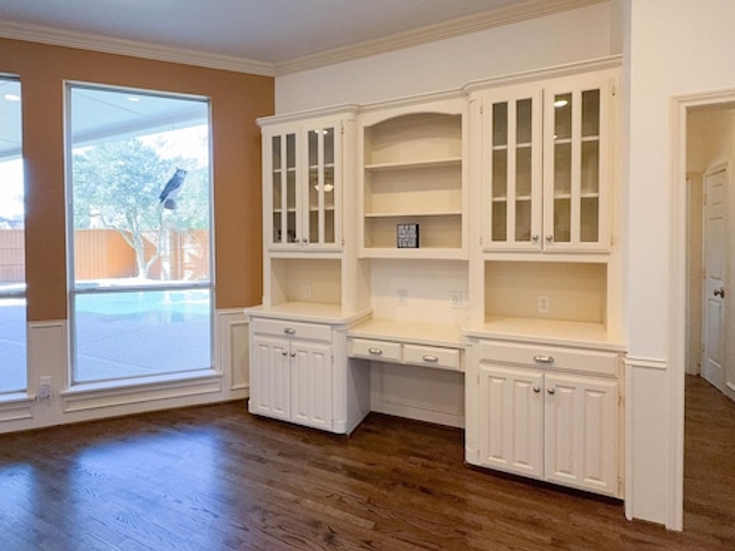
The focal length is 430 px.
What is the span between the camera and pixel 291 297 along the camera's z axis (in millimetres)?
3852

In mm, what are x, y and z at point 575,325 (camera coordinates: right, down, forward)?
(1286, 306, 2864)

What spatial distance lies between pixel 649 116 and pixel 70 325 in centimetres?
405

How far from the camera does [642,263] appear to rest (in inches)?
89.3

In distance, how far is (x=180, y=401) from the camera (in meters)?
3.66

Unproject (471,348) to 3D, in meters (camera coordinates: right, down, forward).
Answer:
(0.62, 0.44, 2.75)

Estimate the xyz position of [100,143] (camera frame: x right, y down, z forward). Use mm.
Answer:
(-2204, -1088, 3307)

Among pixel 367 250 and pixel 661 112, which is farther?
pixel 367 250

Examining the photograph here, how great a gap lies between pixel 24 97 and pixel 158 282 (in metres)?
1.72

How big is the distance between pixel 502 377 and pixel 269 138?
8.07 ft

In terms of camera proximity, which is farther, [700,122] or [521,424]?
[700,122]

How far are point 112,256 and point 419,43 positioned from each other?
118 inches

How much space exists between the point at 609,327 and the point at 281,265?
245 centimetres

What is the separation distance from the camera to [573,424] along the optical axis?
2.52 metres

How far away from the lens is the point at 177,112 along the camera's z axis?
355 centimetres

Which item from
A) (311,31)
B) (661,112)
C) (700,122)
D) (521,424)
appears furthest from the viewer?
(700,122)

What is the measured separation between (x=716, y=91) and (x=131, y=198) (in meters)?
3.85

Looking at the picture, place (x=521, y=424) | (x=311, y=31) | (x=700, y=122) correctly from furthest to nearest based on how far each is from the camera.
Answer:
(x=700, y=122), (x=311, y=31), (x=521, y=424)

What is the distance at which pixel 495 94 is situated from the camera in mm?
2704

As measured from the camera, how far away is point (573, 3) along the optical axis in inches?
110

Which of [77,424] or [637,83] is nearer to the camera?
[637,83]

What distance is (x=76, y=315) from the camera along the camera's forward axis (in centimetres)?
330

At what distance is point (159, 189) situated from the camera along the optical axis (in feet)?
11.7
